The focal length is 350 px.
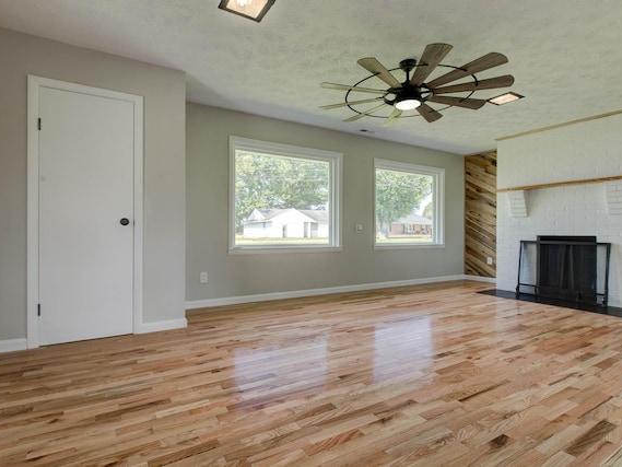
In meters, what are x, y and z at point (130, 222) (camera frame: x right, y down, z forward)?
(-1.65, -0.10, 3.12)

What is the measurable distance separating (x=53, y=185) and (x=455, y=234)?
6428 millimetres

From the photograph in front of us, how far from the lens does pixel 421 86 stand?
2.83 m

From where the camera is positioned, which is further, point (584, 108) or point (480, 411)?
point (584, 108)

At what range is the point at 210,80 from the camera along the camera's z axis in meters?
3.58

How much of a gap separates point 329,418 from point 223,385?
74 cm

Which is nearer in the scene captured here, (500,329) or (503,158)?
(500,329)

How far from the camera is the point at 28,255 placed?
108 inches

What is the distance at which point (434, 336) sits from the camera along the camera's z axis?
125 inches

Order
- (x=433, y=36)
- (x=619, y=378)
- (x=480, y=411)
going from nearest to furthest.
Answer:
(x=480, y=411) → (x=619, y=378) → (x=433, y=36)

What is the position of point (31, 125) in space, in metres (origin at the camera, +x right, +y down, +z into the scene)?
(-2.26, -0.87, 2.75)

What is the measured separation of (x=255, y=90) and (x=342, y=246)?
8.65ft

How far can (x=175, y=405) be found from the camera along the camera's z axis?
6.19 feet

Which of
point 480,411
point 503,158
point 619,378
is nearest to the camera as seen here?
point 480,411

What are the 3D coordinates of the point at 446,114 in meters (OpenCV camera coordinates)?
(1.76, -1.55, 4.53)

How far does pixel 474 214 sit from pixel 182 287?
5.73 meters

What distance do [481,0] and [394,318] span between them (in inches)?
114

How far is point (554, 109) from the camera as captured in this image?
435 centimetres

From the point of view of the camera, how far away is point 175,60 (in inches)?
124

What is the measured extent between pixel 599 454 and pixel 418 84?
8.33 ft

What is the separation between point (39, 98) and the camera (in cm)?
278

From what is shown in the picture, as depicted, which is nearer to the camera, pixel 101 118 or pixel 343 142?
pixel 101 118

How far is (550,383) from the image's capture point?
87.0 inches
